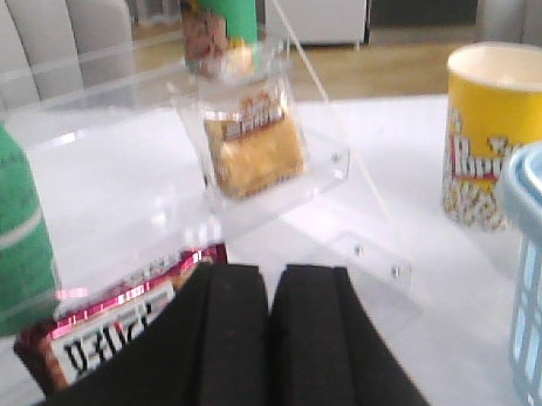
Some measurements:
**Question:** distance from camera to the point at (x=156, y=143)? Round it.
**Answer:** approx. 32 inches

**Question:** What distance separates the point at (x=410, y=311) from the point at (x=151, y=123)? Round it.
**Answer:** approx. 20 inches

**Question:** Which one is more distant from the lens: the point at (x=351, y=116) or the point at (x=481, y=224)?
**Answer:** the point at (x=351, y=116)

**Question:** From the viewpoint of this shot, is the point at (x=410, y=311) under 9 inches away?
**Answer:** no

